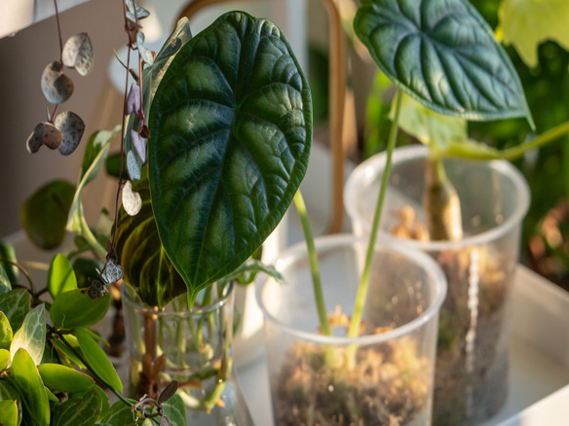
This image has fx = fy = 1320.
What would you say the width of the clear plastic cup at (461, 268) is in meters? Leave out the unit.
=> 0.089
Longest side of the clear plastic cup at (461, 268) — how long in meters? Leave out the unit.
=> 0.152
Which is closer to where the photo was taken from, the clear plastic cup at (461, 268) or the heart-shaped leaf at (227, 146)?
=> heart-shaped leaf
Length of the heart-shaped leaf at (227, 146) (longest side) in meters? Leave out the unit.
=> 0.105
